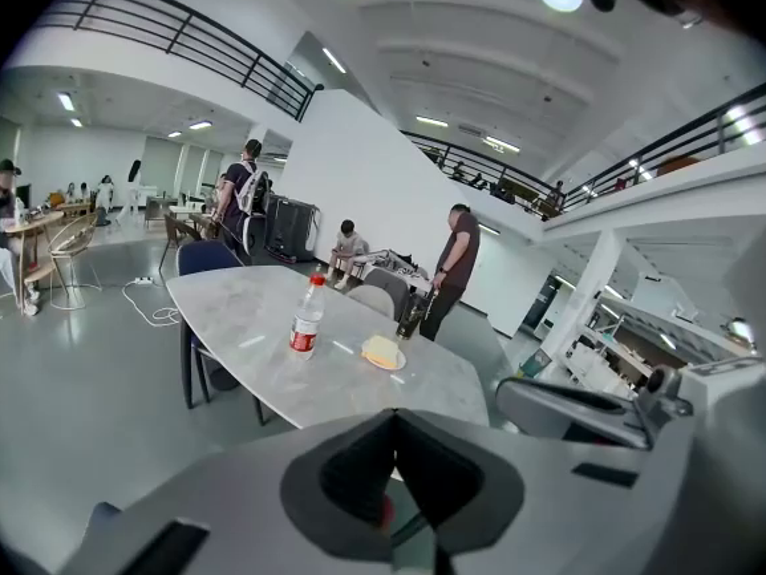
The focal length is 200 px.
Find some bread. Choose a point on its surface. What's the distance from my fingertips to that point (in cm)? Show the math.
Where the fingertips would meet: pixel (405, 402), depth ≈ 11.0 cm
Bread: pixel (383, 353), depth ≈ 64.6 cm
Ahead = object depth - fingertip depth = 64.6 - 11.0 = 53.6 cm
Right of the fingertips ≈ -3.5 cm
Down from the fingertips ≈ 8.9 cm
Distance = √(ahead² + right² + down²) = √(53.6² + (-3.5)² + 8.9²) = 54.4 cm
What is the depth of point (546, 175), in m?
3.607
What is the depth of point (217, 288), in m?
0.598
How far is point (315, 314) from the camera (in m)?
0.433
